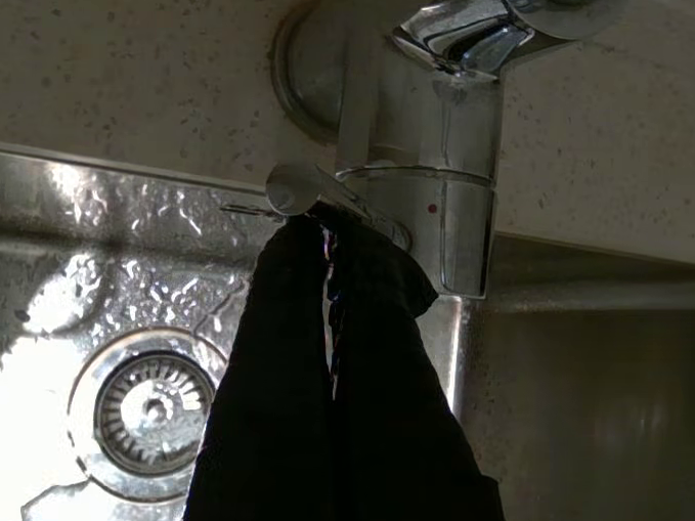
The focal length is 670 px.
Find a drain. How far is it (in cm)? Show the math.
Location: (143, 392)
Endpoints: (113, 493), (164, 328)
Size in the image = √((164 - 113)² + (493 - 328)²) = 173 px
Real size ≈ 10.7 cm
Depth = focal length × real size / size in the image = 670 × 10.7 / 173 = 41.4 cm
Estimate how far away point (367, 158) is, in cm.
16.8
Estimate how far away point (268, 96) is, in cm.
23.0
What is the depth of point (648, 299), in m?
0.351
